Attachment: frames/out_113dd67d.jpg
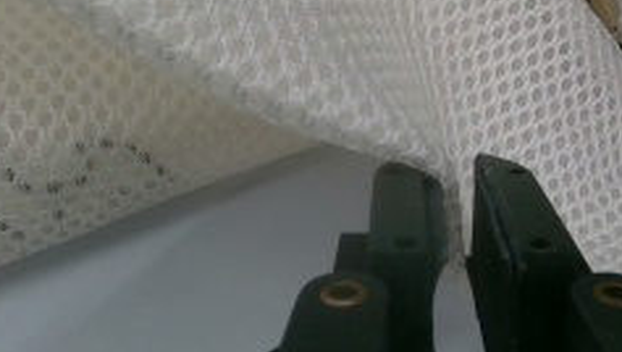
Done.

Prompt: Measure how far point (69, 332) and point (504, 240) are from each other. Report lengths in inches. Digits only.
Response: 4.1

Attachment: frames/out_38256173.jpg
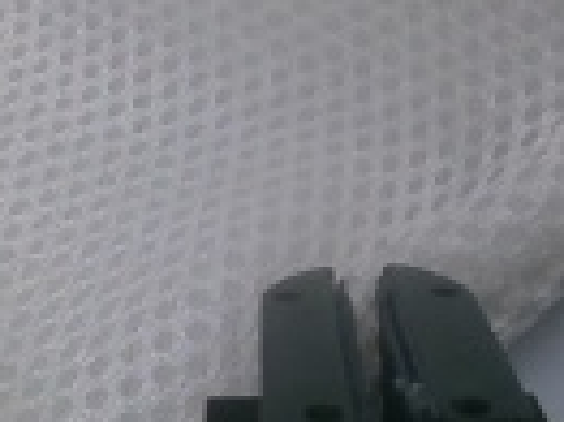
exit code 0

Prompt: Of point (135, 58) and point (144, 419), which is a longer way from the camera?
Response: point (135, 58)

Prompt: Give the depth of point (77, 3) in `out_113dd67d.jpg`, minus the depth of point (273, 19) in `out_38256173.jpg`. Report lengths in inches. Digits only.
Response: -2.3

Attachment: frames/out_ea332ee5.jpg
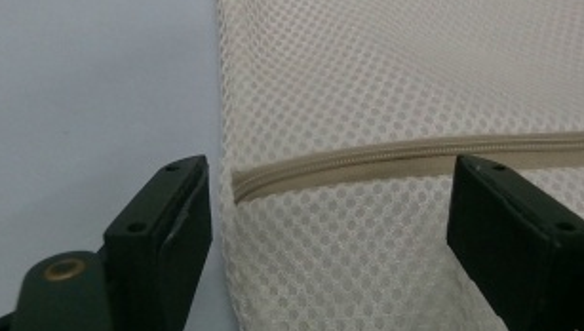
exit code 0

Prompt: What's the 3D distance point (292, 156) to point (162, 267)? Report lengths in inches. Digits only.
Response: 2.7

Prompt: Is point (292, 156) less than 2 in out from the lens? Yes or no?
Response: No.

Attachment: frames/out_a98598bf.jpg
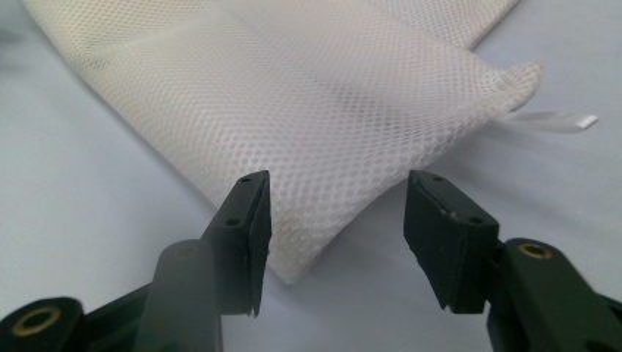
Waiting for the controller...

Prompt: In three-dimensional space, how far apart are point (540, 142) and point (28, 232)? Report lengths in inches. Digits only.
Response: 10.6

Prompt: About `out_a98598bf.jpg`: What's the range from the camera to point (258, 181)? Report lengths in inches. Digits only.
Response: 3.7

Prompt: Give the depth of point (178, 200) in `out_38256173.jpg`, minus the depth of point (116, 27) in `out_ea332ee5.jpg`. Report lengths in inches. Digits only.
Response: -1.7

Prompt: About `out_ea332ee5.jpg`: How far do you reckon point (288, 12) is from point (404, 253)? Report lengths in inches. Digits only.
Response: 4.6

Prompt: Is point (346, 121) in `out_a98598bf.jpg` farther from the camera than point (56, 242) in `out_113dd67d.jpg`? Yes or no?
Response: Yes.

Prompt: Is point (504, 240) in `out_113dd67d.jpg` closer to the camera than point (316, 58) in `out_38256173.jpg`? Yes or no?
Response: Yes.

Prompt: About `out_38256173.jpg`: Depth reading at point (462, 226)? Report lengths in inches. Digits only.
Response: 4.3

